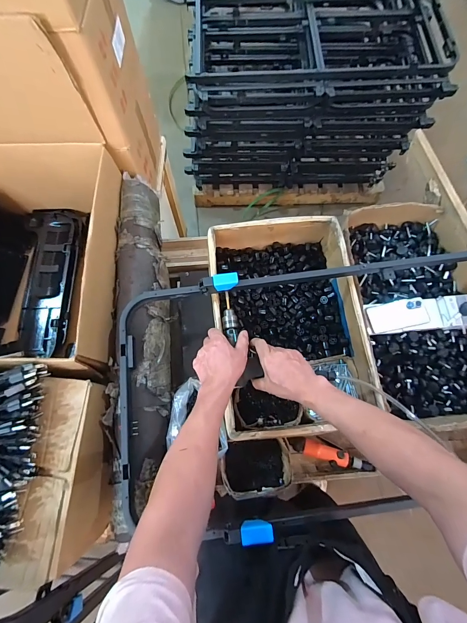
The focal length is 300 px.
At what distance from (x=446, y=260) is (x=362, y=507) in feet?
2.254

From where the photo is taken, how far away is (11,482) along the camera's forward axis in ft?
1.757

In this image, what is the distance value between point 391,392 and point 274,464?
1.176ft

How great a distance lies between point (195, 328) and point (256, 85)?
3.399 feet

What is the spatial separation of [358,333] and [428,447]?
33.7 cm

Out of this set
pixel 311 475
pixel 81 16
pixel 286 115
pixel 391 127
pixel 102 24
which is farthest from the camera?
pixel 391 127

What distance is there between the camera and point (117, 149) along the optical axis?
0.777 m

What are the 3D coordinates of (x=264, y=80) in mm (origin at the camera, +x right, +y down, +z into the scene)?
(131, -969, 1269)

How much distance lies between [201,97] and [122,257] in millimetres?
830

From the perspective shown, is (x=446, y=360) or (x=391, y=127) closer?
(x=446, y=360)

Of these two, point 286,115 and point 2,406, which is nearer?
point 2,406

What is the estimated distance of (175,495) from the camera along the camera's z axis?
41.1cm

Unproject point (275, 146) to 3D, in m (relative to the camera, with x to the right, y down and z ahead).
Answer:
(0.216, -0.845, 1.549)

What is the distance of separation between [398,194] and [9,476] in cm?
219.9

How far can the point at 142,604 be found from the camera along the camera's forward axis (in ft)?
0.978

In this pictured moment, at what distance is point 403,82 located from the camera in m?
1.497

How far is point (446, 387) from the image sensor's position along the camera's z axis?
30.75 inches

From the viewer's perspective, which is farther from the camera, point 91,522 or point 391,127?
point 391,127

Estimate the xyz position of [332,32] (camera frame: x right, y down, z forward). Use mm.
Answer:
(546, -1535, 1663)

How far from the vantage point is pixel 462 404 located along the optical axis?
76.8 centimetres

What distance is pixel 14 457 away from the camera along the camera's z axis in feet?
1.832

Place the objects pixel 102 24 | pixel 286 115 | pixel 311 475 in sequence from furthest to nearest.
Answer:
pixel 286 115 → pixel 311 475 → pixel 102 24

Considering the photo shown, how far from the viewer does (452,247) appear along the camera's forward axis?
2.870ft
